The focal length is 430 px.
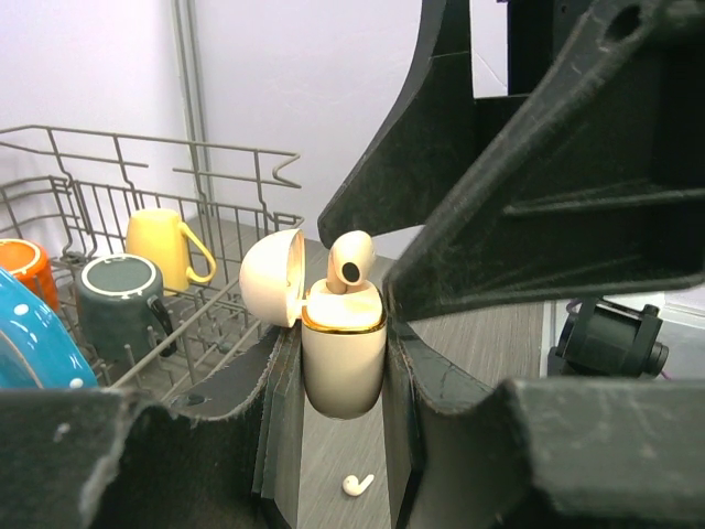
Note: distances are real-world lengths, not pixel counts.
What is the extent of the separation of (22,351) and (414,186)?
25.8 cm

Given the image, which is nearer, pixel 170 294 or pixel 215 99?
pixel 170 294

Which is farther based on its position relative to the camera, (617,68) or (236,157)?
(236,157)

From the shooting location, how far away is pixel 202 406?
0.227ft

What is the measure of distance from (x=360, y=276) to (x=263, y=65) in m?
0.782

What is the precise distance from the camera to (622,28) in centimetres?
9.0

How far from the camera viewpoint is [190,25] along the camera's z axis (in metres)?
0.799

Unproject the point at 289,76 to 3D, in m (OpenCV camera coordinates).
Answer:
(-0.116, -0.342, 0.775)

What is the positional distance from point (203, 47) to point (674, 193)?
35.27 inches

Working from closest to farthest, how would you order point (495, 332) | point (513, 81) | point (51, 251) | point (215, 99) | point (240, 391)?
point (240, 391), point (513, 81), point (495, 332), point (51, 251), point (215, 99)

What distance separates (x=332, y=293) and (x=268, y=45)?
2.551 ft

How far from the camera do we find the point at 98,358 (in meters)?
0.467

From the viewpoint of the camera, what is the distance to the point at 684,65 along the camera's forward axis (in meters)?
0.093

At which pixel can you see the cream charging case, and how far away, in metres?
(344,376), 0.109 metres

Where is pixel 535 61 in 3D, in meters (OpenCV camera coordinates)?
(0.069, -0.078, 0.162)

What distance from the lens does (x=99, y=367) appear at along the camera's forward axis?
1.531 feet

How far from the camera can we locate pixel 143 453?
0.118 ft

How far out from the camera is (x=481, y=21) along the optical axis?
24.90 inches
